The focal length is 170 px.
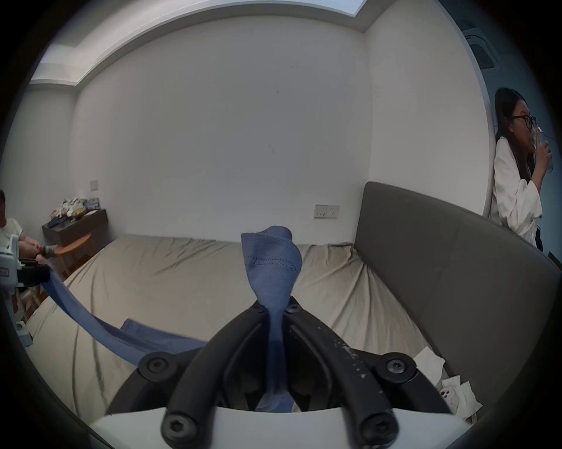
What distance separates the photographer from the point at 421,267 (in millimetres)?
502

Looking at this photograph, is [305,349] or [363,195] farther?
[363,195]

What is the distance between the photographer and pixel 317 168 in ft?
3.341

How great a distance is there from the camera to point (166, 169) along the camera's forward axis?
0.953 meters

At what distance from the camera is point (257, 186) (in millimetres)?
1042

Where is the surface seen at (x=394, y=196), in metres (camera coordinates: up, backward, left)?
(0.145, -0.707, -0.572)

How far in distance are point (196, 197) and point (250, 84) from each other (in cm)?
84.8

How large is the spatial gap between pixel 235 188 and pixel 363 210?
862 mm

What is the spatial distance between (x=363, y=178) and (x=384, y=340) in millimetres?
990

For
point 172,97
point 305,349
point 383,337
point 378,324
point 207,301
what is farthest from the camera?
point 172,97

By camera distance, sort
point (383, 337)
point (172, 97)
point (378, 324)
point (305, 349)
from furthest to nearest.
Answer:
point (172, 97)
point (378, 324)
point (383, 337)
point (305, 349)

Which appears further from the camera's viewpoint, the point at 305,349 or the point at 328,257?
the point at 328,257

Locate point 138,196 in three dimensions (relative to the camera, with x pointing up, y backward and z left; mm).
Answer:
(225, -998, 1142)

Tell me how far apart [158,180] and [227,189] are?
1.840 feet

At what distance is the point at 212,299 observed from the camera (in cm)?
63.4

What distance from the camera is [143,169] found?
36.67 inches

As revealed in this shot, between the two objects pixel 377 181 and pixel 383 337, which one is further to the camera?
pixel 377 181

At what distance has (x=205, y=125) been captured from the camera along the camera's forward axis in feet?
2.892

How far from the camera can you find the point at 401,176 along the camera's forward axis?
707mm

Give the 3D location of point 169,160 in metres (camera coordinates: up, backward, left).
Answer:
(0.452, -0.935, 0.784)

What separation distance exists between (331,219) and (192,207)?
98.2 centimetres

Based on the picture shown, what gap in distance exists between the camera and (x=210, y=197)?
1.047m

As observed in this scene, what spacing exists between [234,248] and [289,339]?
1058 mm
